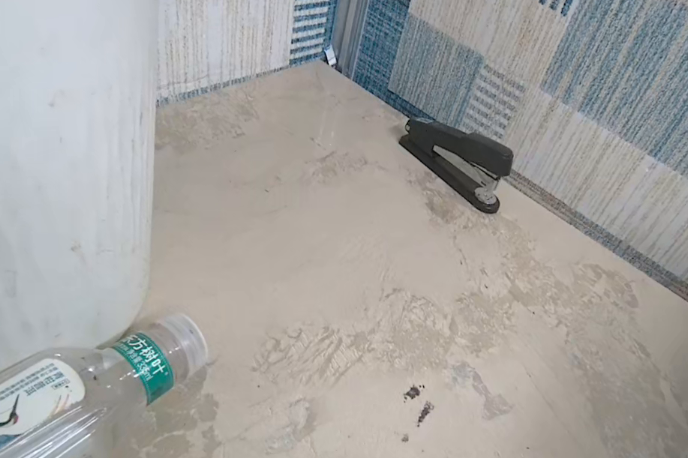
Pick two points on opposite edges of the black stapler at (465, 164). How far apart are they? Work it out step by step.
Actual span: about 13.5 cm
Opposite edges: (405, 134), (499, 181)
Span in pixels = sqrt((499 - 405)^2 + (181 - 134)^2) = 105 px
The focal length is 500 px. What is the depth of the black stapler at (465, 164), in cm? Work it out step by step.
Depth = focal length * actual span / span in pixels = 500 * 13.5 / 105 = 64.3 cm
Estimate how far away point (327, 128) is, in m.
0.618
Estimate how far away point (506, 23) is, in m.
0.638
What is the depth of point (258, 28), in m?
0.629
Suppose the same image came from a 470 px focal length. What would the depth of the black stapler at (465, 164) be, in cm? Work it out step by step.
Depth = focal length * actual span / span in pixels = 470 * 13.5 / 105 = 60.4 cm
